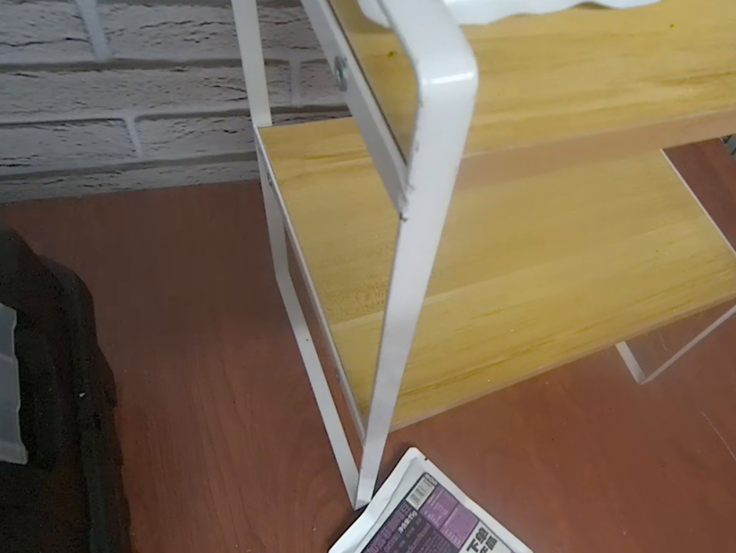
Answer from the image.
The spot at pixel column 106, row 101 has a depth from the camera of 46.6 cm.
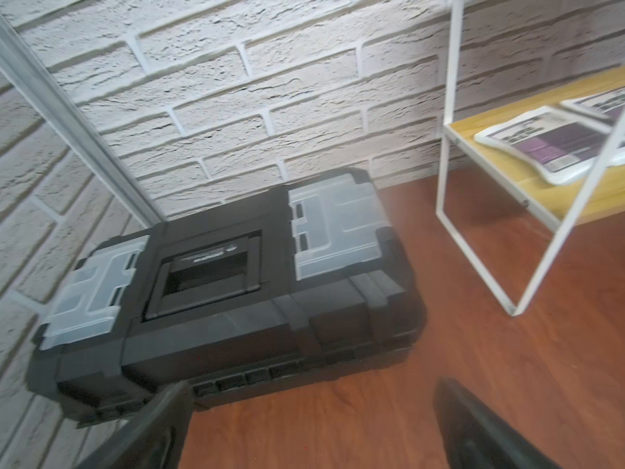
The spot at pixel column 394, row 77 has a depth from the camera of 44.6 cm.
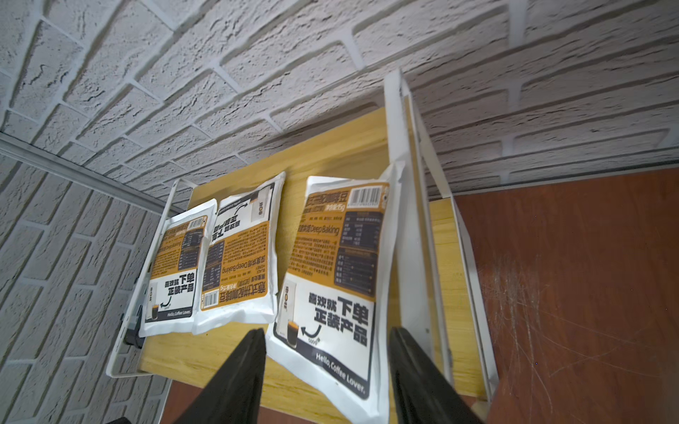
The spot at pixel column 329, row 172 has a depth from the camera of 19.8 cm.
